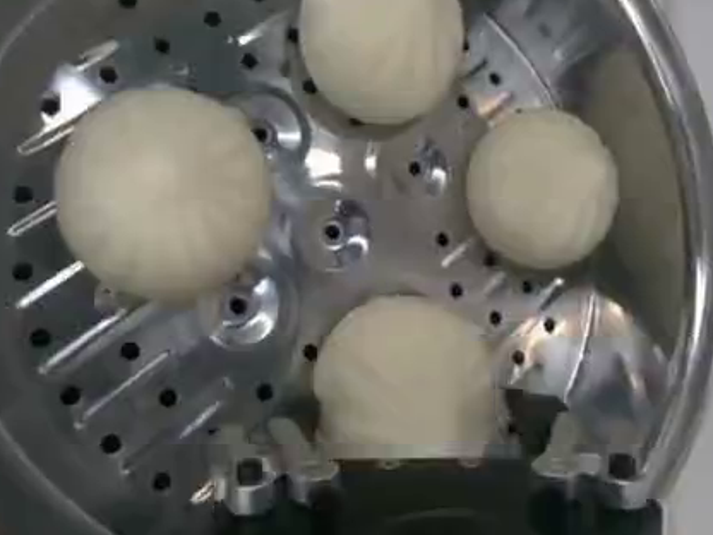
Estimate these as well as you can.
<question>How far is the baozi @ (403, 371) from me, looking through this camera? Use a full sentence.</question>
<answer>Along the camera's viewing axis, the baozi @ (403, 371) is 20.9 centimeters out.</answer>
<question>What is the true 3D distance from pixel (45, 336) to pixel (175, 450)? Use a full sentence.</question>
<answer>The distance of pixel (45, 336) from pixel (175, 450) is about 6.4 centimeters.</answer>
